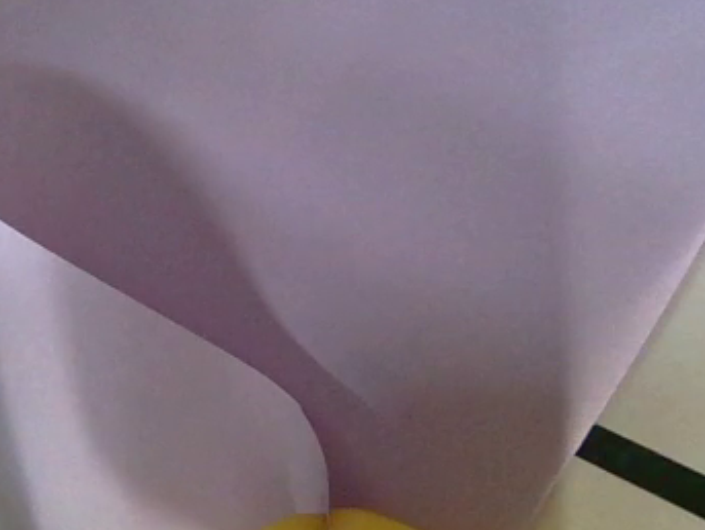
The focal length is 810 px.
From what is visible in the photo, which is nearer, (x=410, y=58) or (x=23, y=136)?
(x=410, y=58)

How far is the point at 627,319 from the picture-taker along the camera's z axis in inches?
3.29

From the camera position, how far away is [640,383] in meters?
0.083

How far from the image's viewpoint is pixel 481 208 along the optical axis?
0.297 feet

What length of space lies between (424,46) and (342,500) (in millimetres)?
54

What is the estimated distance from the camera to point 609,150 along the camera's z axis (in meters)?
0.085

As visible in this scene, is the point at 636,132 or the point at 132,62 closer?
the point at 636,132

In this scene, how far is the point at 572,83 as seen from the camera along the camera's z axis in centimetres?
8.7

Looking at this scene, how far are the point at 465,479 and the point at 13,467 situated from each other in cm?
6.8

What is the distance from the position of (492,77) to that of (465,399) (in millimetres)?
36

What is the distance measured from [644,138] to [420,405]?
0.037m

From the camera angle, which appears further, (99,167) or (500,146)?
(99,167)

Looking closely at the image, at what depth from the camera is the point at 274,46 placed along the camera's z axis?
0.336ft

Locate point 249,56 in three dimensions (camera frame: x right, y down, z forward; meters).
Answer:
(-0.013, -0.027, 0.104)

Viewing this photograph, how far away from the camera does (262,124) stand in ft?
0.335

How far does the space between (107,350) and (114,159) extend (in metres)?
0.026

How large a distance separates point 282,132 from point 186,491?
1.87 inches

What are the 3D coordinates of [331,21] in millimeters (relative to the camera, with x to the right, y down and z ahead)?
(-3, -30, 99)

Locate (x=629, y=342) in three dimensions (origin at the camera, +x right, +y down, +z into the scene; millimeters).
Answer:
(28, 8, 83)

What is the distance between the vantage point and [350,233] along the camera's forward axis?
3.80 inches

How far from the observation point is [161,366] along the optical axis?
0.347ft
